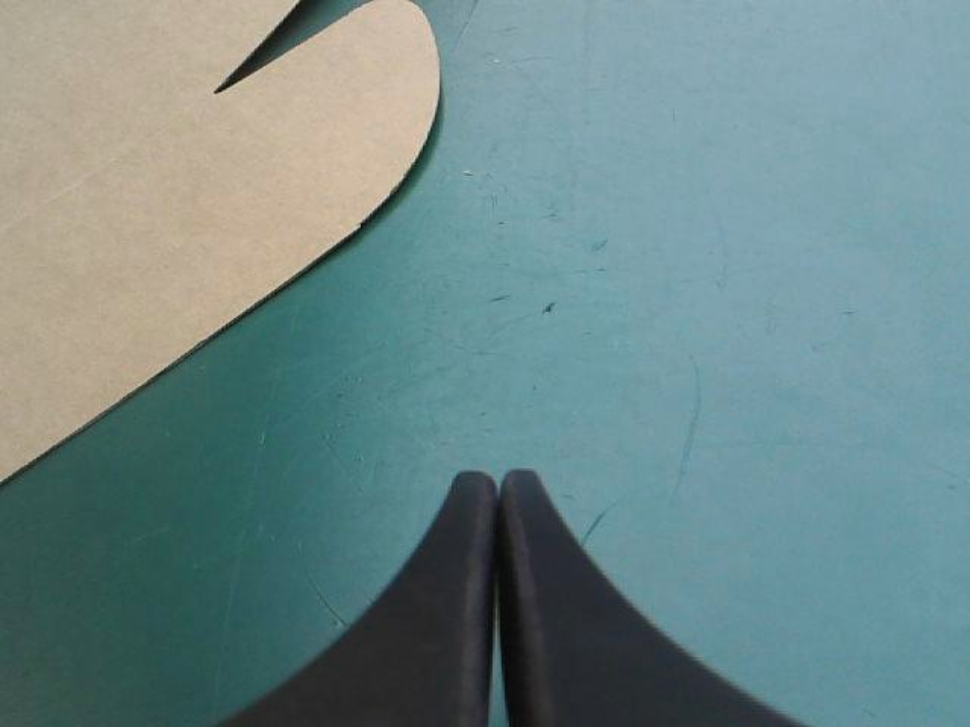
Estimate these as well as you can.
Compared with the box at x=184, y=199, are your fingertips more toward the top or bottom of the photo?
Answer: bottom
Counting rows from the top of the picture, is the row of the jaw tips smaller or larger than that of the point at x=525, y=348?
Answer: larger
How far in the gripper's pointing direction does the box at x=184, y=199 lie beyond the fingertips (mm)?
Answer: ~195mm
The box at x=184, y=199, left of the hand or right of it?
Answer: left
